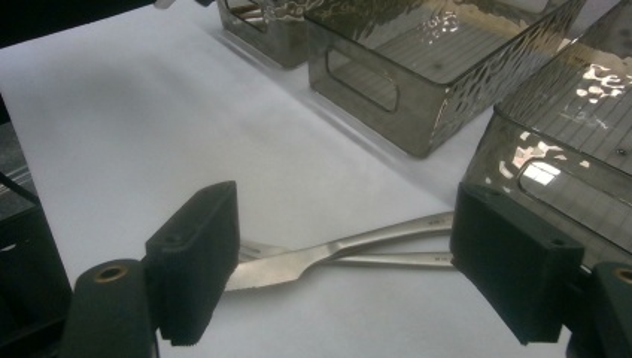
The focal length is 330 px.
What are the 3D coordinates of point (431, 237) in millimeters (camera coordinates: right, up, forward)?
(83, -42, 231)

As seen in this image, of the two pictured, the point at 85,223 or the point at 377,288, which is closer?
the point at 377,288

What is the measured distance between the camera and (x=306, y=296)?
210 mm

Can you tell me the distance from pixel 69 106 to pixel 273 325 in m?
0.325

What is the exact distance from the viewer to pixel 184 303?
0.068 metres

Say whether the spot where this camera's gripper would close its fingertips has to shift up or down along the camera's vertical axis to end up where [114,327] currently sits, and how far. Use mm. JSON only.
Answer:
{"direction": "down", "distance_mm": 17}

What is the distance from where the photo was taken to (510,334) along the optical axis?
0.190 metres

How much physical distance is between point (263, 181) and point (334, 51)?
0.134m

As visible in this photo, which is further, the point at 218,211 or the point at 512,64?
the point at 512,64

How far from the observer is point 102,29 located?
447mm

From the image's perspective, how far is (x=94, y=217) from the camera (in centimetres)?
25.6

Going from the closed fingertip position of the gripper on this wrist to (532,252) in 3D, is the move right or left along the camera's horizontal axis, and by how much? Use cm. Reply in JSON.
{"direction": "right", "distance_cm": 3.7}

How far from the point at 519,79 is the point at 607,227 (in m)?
0.170

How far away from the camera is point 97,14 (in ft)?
1.602

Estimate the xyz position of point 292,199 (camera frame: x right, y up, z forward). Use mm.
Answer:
(-18, -16, 258)

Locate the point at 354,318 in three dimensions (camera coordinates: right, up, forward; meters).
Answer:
(0.024, -0.086, 0.200)

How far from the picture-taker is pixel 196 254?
0.227 ft

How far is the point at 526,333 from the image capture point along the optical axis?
0.071 meters

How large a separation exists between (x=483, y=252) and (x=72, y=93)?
0.434 m

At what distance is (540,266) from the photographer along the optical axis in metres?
0.067

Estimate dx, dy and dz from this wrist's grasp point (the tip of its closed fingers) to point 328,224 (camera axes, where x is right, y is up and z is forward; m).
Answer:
(0.001, -0.027, 0.130)

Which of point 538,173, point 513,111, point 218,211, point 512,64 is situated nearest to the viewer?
point 218,211

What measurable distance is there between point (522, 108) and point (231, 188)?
0.253 meters

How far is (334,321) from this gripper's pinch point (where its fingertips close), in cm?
11.9

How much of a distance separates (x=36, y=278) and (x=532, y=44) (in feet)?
1.589

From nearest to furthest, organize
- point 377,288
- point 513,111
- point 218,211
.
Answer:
point 218,211
point 377,288
point 513,111

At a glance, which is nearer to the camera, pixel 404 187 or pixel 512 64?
pixel 404 187
